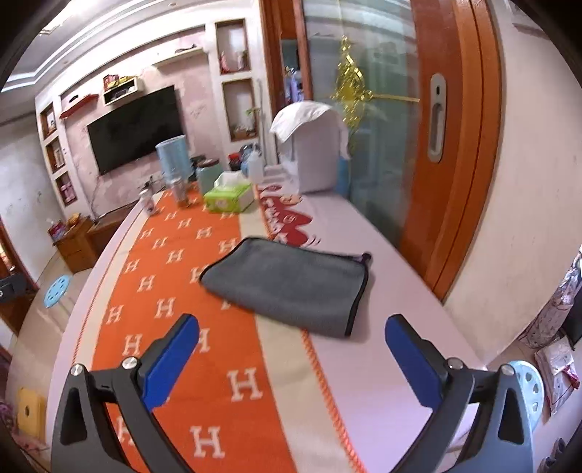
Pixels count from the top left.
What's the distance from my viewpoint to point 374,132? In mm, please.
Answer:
495 millimeters
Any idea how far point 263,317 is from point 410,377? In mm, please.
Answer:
309 millimeters
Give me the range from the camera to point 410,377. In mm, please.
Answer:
77 millimeters
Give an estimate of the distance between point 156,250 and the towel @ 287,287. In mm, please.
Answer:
417 millimeters
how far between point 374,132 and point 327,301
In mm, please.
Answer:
446 millimeters
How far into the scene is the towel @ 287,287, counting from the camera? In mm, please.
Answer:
396 millimeters
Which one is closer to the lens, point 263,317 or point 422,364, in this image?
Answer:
point 422,364
